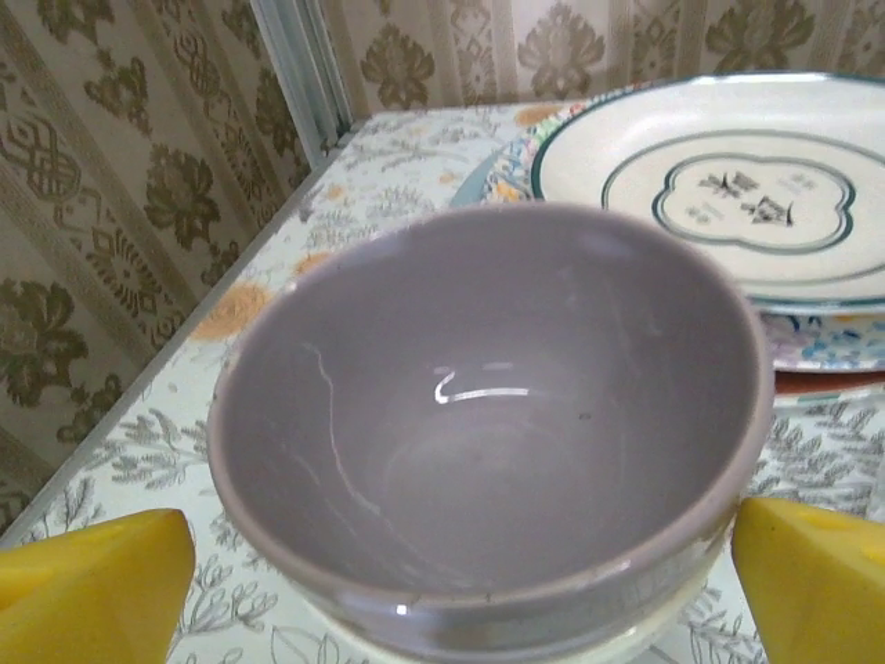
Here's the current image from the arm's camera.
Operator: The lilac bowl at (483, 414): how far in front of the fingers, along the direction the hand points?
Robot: around 6.0cm
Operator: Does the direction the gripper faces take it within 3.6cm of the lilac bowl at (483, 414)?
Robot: yes
